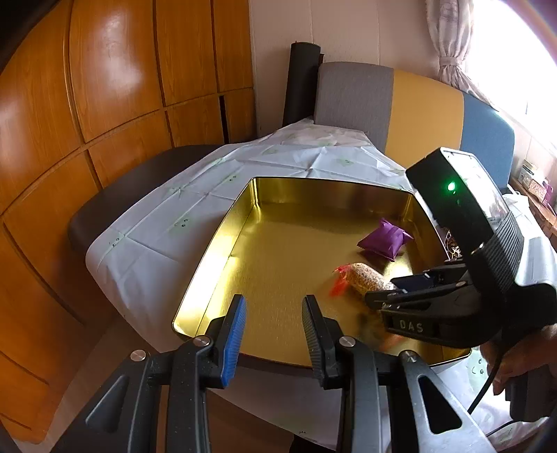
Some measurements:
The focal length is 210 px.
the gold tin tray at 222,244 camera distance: 10.2 inches
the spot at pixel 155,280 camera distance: 10.1 inches
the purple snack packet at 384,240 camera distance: 9.6 inches
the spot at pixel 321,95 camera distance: 33.4 inches
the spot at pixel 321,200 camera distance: 13.5 inches
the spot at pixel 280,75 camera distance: 41.6 inches
